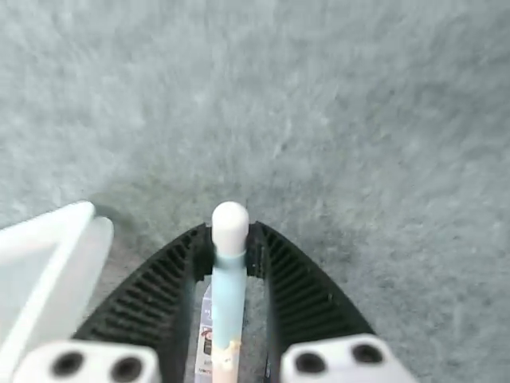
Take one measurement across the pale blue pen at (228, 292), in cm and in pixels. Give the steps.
Actual size ≈ 1.3 cm
Edge pixels: (211, 292), (244, 292)
Apparent size = 244 − 211 = 33 px
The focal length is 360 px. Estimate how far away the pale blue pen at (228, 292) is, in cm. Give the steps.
Distance from the camera = focal length × actual size ÷ apparent size = 360 × 1.3 ÷ 33 = 14.2 cm
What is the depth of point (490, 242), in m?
0.179
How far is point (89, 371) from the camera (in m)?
0.069
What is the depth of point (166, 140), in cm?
18.6
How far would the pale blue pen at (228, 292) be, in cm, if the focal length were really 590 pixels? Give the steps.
Distance from the camera = focal length × actual size ÷ apparent size = 590 × 1.3 ÷ 33 = 23.2 cm
